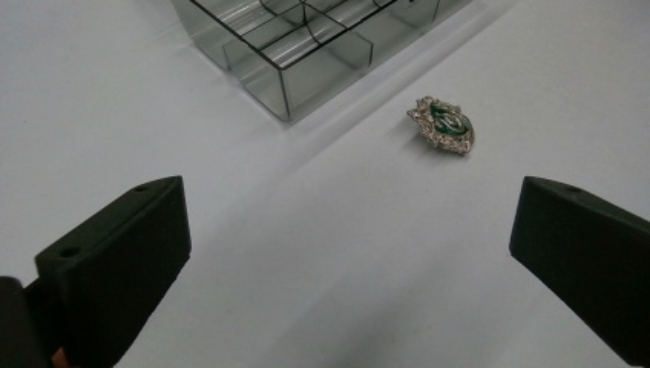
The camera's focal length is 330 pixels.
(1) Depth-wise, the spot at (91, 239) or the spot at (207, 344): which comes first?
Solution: the spot at (91, 239)
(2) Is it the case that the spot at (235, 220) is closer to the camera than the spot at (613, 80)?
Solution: yep
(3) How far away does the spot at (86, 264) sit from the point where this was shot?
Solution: 57 mm
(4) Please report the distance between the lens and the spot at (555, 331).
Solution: 131 mm
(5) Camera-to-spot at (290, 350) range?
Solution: 132 mm
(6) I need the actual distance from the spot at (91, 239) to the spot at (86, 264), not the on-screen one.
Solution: 6 mm
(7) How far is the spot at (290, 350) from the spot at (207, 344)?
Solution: 34 mm
